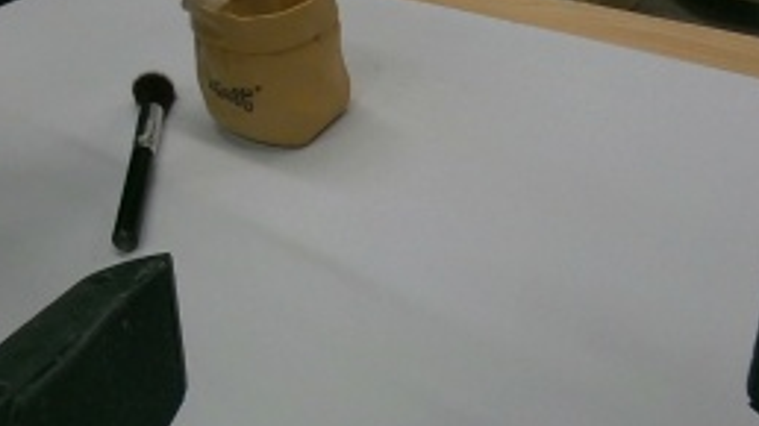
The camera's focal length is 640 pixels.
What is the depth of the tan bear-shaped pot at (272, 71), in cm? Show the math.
True span ≈ 7.8 cm
Edges: (197, 59), (336, 12)
Apparent span = √((336 − 197)² + (59 − 12)²) = 147 px
Distance = focal length × true span ÷ apparent span = 640 × 7.8 ÷ 147 = 34.0 cm
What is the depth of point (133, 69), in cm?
43.9
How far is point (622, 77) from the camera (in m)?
0.385
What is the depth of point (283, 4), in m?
0.362
